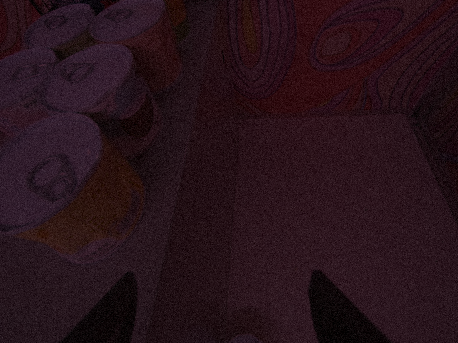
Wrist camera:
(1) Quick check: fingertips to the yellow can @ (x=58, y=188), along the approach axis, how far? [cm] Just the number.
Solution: 3.8
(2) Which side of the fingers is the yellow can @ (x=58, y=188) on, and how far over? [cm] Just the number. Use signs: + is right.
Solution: -8.4
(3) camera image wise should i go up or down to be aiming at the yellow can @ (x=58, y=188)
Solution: up
